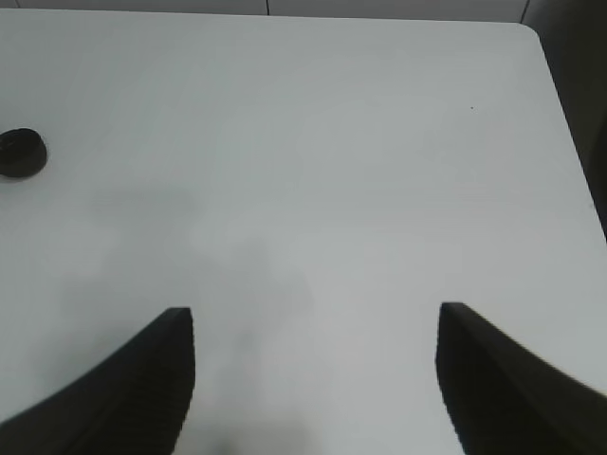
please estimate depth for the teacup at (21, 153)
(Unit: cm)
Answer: 43 centimeters
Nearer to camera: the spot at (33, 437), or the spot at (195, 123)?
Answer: the spot at (33, 437)
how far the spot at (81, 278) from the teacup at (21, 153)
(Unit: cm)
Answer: 14 centimeters
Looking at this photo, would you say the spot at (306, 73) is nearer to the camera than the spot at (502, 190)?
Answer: no
